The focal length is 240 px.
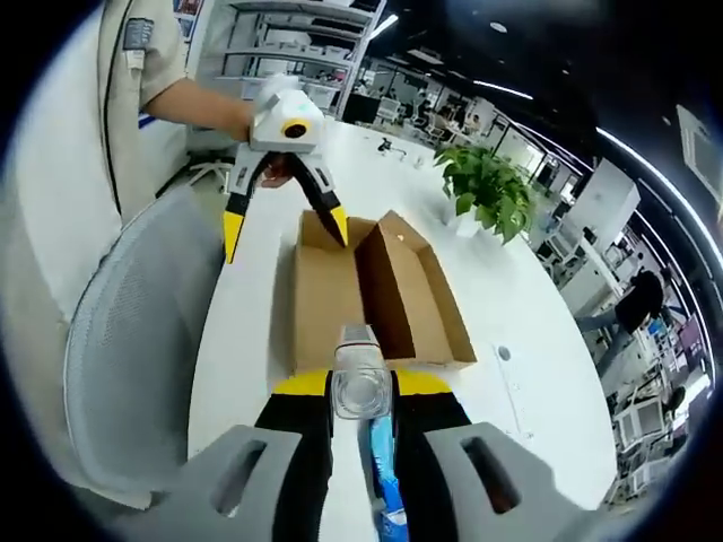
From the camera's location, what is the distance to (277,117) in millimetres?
185

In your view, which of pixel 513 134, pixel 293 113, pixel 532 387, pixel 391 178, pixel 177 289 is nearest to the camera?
pixel 293 113

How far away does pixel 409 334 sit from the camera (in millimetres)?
312

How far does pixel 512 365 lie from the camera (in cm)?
43.2

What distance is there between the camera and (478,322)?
0.49 meters

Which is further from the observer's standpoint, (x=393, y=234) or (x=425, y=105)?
(x=425, y=105)

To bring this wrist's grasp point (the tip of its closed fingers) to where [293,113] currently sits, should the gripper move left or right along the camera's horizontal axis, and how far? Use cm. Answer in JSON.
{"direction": "left", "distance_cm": 7.8}

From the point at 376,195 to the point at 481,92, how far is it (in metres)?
6.57

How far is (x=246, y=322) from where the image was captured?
0.34 meters

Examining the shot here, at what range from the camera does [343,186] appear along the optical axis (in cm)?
73.7

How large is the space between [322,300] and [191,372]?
261 mm

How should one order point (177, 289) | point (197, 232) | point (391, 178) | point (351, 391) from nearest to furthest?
point (351, 391) < point (177, 289) < point (197, 232) < point (391, 178)

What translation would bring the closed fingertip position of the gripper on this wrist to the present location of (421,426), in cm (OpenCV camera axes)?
(0.7, -0.5, -6.7)

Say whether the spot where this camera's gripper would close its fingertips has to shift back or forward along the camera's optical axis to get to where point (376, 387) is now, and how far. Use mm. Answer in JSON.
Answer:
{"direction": "back", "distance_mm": 32}

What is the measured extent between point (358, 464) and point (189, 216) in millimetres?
446

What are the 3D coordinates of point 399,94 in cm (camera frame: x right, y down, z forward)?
(99.1, -465.1, 512.3)

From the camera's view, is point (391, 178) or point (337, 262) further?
point (391, 178)

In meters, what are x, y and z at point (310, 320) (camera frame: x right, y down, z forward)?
(-0.085, 0.087, 0.375)

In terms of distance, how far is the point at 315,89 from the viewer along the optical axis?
177.4 centimetres

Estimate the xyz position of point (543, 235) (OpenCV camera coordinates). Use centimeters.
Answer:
(317.2, -54.9, 325.0)

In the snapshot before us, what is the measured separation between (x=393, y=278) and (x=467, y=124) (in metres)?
6.78

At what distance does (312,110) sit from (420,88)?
269.57 inches

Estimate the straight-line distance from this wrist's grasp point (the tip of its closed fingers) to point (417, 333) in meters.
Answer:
0.21

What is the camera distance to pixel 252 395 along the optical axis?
0.26 meters

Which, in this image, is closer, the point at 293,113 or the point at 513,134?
the point at 293,113

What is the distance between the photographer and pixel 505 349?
1.510 ft

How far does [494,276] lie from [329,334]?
0.55 metres
